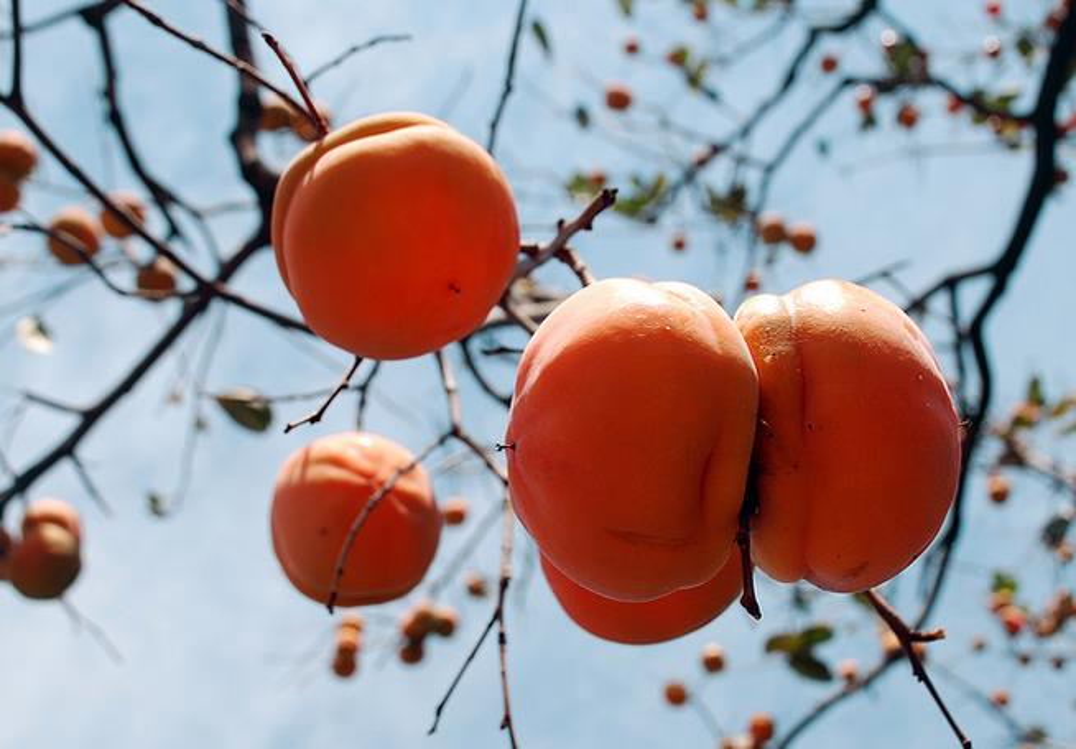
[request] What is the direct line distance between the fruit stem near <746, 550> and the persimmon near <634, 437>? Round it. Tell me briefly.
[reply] Close to 4 cm.
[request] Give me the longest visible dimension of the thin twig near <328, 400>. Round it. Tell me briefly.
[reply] Estimated 3 cm.
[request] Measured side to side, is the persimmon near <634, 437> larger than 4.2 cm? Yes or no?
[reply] Yes
